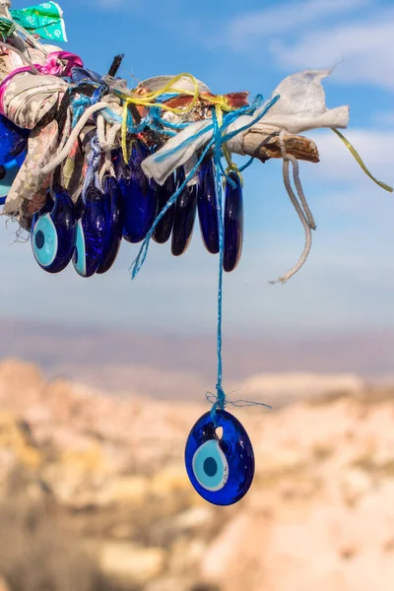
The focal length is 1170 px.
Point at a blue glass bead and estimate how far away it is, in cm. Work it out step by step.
Position in the image: (233, 224)
Edge pixels: (229, 272), (234, 172)
Apparent size = sqrt((234 - 229)^2 + (272 - 172)^2) = 100 px
Actual size ≈ 5.3 cm
Distance = focal length * actual size / apparent size = 1170 * 5.3 / 100 = 62.0 cm
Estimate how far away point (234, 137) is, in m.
0.60
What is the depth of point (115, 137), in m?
0.62
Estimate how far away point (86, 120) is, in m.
0.63
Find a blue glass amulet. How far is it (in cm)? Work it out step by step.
Position in the image: (220, 459)
Edge pixels: (217, 411), (226, 504)
Apparent size = sqrt((226 - 217)^2 + (504 - 411)^2) = 93 px
Actual size ≈ 4.8 cm
Distance = focal length * actual size / apparent size = 1170 * 4.8 / 93 = 60.4 cm
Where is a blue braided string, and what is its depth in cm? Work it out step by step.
Position in the image: (220, 284)
Edge pixels: (214, 109), (214, 423)
Apparent size = 423 - 109 = 314 px
Actual size ≈ 16.3 cm
Distance = focal length * actual size / apparent size = 1170 * 16.3 / 314 = 60.7 cm
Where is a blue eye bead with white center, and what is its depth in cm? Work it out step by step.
Position in the image: (90, 233)
Edge pixels: (86, 277), (93, 182)
Apparent size = sqrt((93 - 86)^2 + (277 - 182)^2) = 95 px
Actual size ≈ 5.1 cm
Distance = focal length * actual size / apparent size = 1170 * 5.1 / 95 = 62.8 cm
